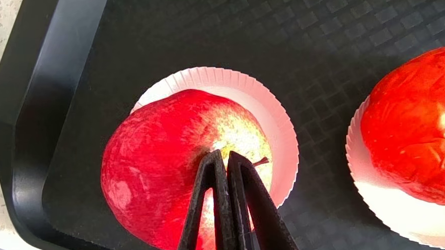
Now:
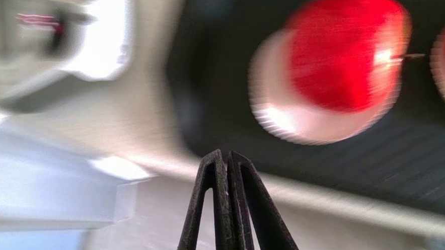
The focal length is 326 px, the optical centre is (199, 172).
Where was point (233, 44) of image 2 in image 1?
[104, 83]
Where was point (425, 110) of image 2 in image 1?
[334, 201]
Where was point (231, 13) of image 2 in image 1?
[105, 40]
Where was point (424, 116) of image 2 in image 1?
[332, 209]
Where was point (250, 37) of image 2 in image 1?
[126, 77]
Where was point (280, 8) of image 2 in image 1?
[168, 42]
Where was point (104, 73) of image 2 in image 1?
out of view
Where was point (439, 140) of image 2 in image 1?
[347, 241]
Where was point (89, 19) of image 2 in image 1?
out of view
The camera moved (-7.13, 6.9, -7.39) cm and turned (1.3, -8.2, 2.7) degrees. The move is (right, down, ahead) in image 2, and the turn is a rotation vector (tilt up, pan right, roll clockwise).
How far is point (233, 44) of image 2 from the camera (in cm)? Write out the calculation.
Match in image 1: (104, 83)
Lens distortion: small
With the camera's turn undone = (104, 83) rotated by (-1.3, 8.2, -2.7) degrees = (150, 97)
Parallax in x = 150 - 233 = -83 px
Pixels from centre = 150 - 199 = -49 px
Depth = (focal length × move right - pixels from centre × move ahead) / parallax = (326 × (-7.13) - (-49) × (-7.39)) / (-83) = (-2324.38 - 362.11) / (-83) = -2686.49 / (-83) = 32.4 cm
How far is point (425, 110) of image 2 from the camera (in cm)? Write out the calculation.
Match in image 1: (334, 201)
Lens distortion: small
With the camera's turn undone = (334, 201) rotated by (-1.3, 8.2, -2.7) degrees = (394, 203)
Parallax in y = 203 - 110 = 93 px
Pixels from centre = 203 - 172 = 31 px
Depth = (focal length × move down - pixels from centre × move ahead) / parallax = (326 × 6.9 - 31 × (-7.39)) / 93 = (2249.4 - (-229.09)) / 93 = 2478.49 / 93 = 26.7 cm
